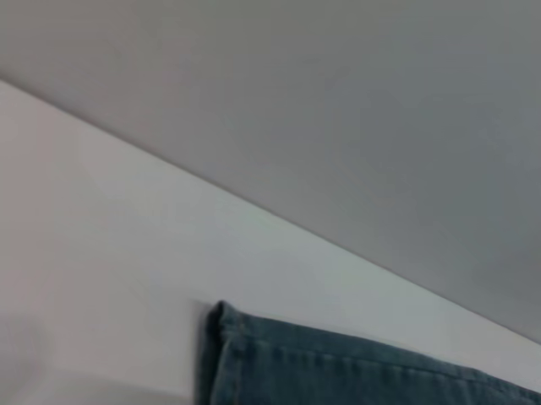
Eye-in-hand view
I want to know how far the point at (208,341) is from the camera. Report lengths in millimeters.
Maybe 285 mm.
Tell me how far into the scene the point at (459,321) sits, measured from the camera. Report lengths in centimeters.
48.1 cm or so.
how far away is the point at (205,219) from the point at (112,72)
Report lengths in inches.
Around 4.3 in.
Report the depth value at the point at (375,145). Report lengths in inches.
The camera is 13.7 in from the point at (375,145).
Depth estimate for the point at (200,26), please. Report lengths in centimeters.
Looks like 28.5 cm.
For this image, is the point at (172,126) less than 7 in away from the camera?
no
